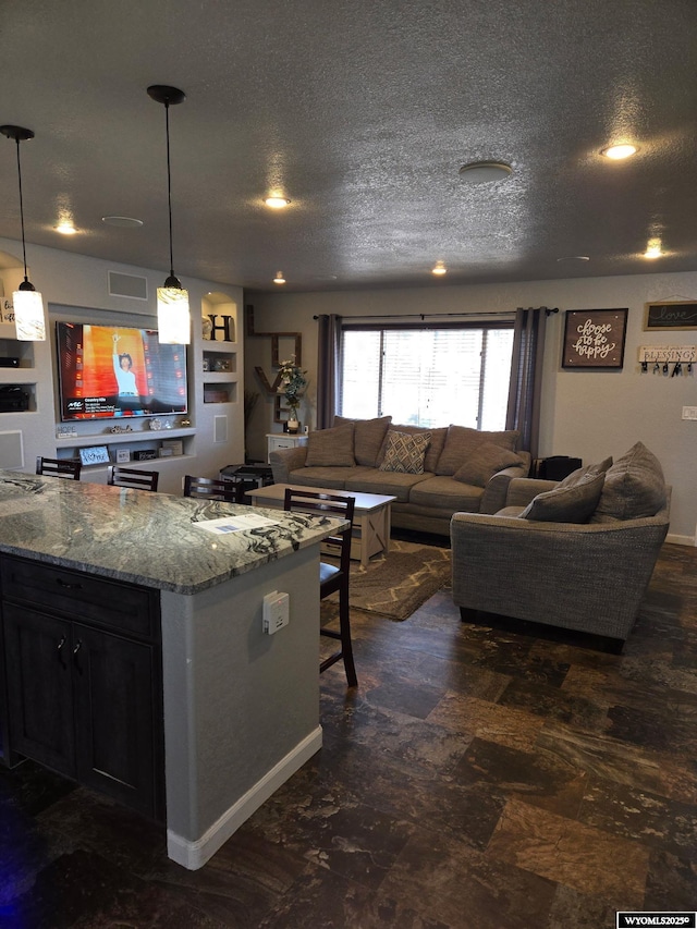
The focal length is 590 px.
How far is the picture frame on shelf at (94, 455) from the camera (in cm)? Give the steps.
Edges: (79, 457), (109, 454)
Real size ≈ 30.1 cm
Size in pixels = √((109 - 79)² + (457 - 454)²) = 30 px
Depth = focal length · real size / size in pixels = 590 · 30.1 / 30 = 592.0 cm
